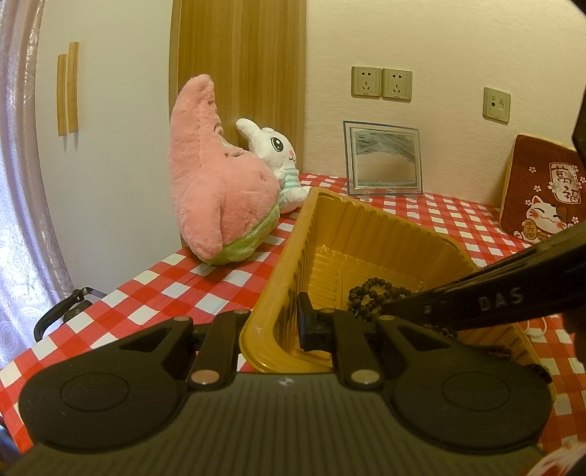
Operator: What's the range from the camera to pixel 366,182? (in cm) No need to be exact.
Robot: about 61 centimeters
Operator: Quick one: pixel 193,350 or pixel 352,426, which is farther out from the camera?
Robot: pixel 193,350
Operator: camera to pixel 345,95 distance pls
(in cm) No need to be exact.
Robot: about 69 centimeters
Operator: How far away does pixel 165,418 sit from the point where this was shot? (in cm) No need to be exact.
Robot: about 4 centimeters
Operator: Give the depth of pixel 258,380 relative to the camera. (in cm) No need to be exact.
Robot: about 6 centimeters
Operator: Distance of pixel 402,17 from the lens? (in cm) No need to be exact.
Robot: about 52 centimeters
